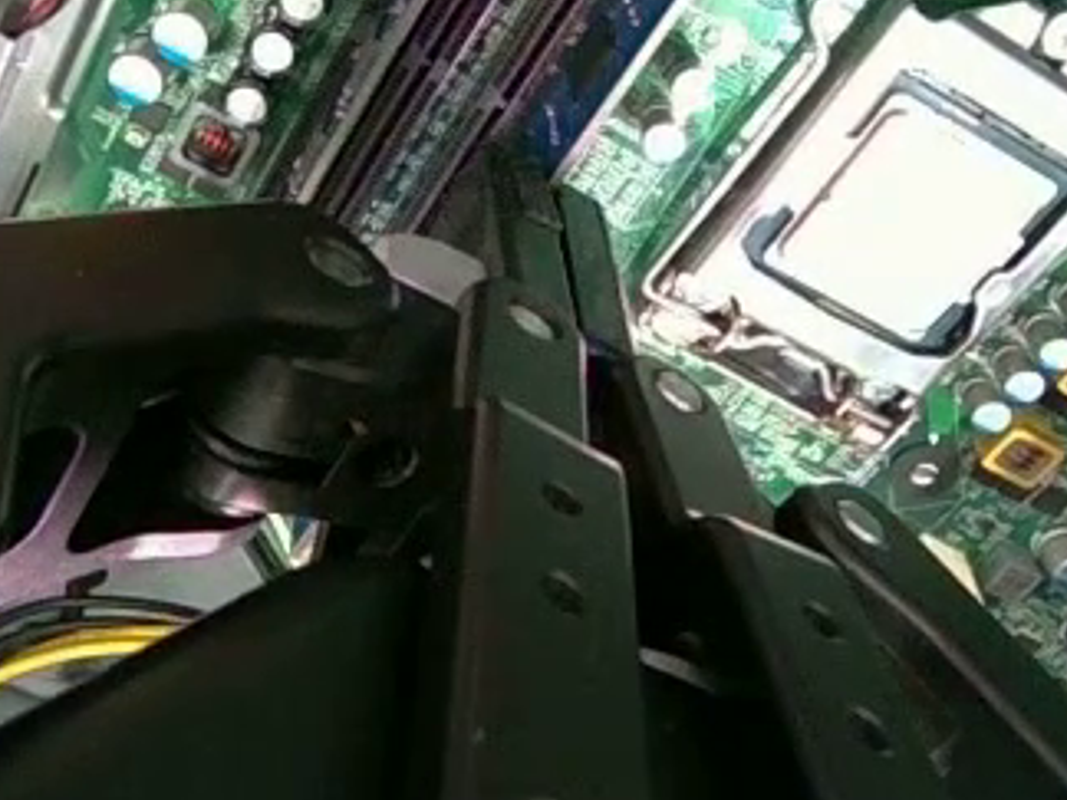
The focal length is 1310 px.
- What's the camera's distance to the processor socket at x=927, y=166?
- Approx. 19 centimeters
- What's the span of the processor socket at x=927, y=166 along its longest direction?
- Approx. 7 centimeters
